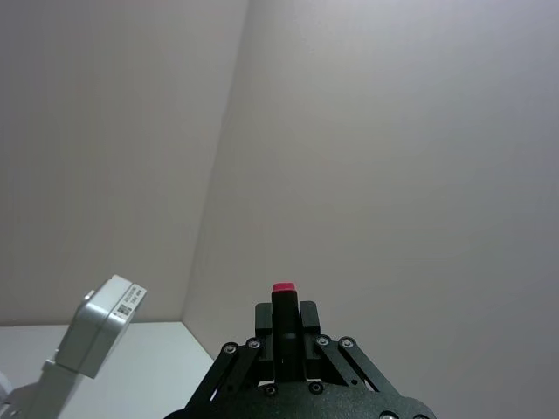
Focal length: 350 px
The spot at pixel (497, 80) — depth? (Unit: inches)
13.7 inches, roughly.
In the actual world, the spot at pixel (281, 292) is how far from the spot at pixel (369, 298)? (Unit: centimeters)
My estimate is 31.5 centimeters.
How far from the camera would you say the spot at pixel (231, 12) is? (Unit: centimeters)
About 83.6 centimeters from the camera.
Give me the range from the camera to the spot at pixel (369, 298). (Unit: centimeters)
The spot at pixel (369, 298) sits about 43.7 centimeters away.
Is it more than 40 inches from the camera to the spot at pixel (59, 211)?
No.
